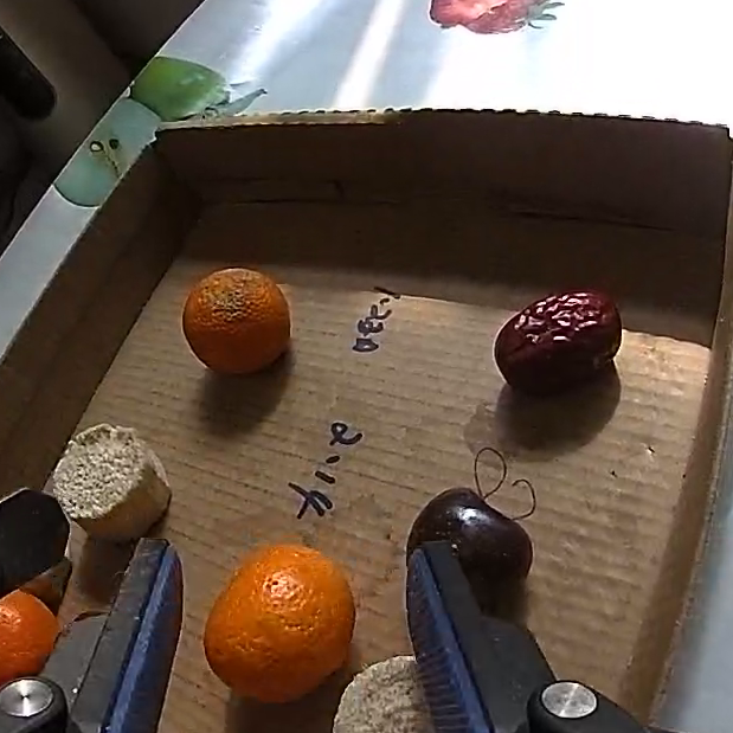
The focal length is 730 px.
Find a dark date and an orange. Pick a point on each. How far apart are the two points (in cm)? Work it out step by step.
Dark date: at (559, 340), depth ≈ 15.7 cm
Orange: at (276, 635), depth ≈ 13.9 cm
Gap across the image ≈ 8.7 cm
Depth gap = 15.7 - 13.9 = 1.8 cm
Distance = sqrt(gap across the image^2 + depth gap^2) = sqrt(8.7^2 + 1.8^2) = 8.9 cm
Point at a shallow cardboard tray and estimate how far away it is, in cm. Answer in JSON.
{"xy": [420, 223], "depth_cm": 21.6}
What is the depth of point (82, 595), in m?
0.202
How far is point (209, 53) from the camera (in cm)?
31.8
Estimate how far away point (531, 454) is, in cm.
16.4
